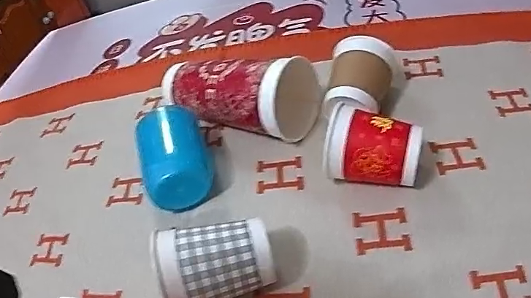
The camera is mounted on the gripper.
If you walked around to the far side and faced the camera, would the tall red patterned cup at pixel <274, 96> be on your right or left relative to the blue plastic cup at pixel <177, 172>?
left
Suppose the tall red patterned cup at pixel <274, 96> is pushed on its left side, camera view. Does it slide toward the blue plastic cup at pixel <177, 172>?
no
If the image is revealed gradually from the bottom up, which of the tall red patterned cup at pixel <274, 96> or the grey checked paper cup at pixel <214, 264> appears first?
the grey checked paper cup
Sliding a ruler held flat across the picture from its bottom edge upward, which of the grey checked paper cup at pixel <214, 264> or the tall red patterned cup at pixel <274, 96> does the ruler reach first?
the grey checked paper cup
